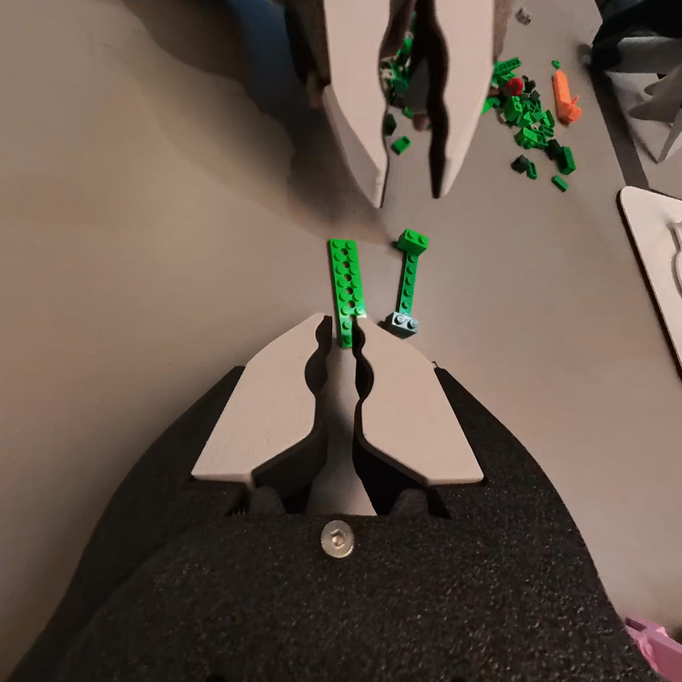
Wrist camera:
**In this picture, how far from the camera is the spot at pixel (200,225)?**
Maybe 14.5 cm.

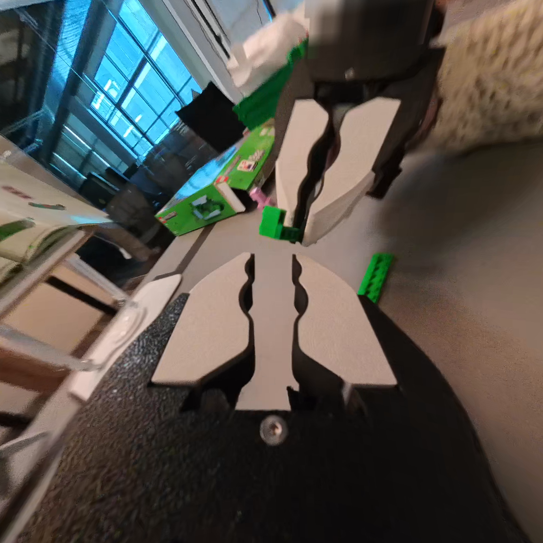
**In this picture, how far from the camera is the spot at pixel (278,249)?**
Maybe 30.0 cm.

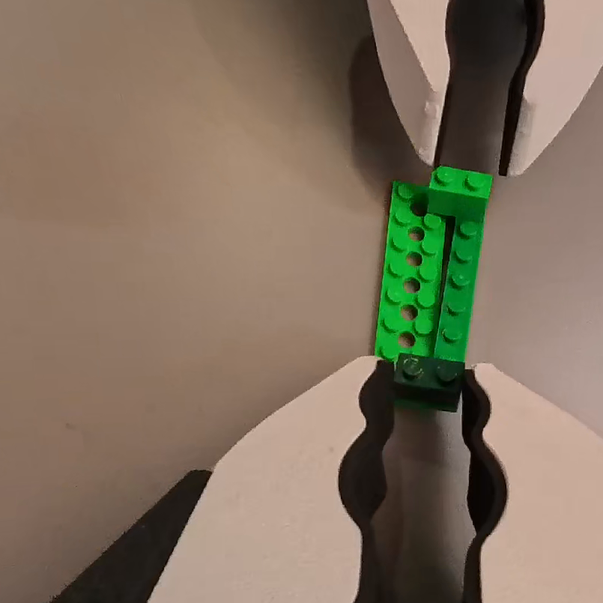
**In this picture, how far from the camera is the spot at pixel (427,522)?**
Maybe 13.9 cm.

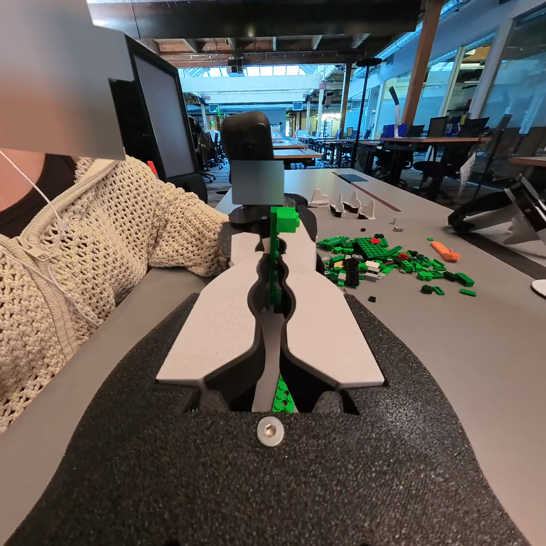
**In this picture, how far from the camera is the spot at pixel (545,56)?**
Maybe 338.8 cm.

